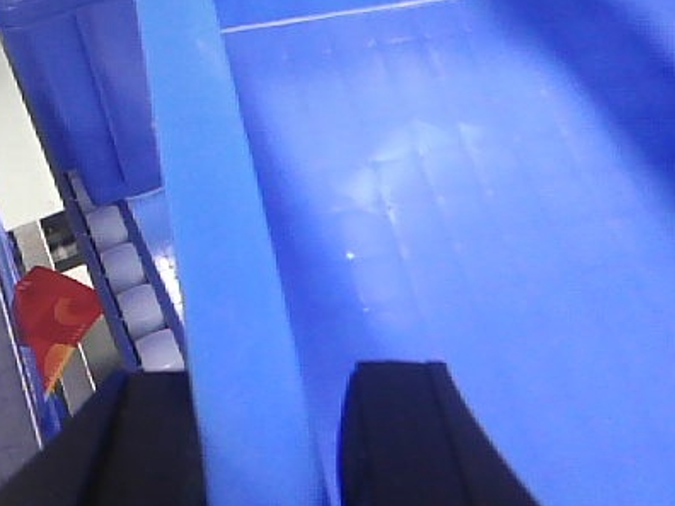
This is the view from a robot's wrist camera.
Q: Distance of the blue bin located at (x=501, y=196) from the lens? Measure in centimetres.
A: Roughly 34.2 centimetres.
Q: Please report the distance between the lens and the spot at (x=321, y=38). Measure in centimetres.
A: I'd estimate 37.8 centimetres.
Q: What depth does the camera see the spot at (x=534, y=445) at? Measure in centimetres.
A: I'd estimate 28.1 centimetres.
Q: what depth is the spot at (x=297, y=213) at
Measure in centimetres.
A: Somewhere near 33.1 centimetres.
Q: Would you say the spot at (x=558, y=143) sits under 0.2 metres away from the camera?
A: no
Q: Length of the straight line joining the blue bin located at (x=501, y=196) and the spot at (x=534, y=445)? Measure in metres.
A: About 0.103 metres.
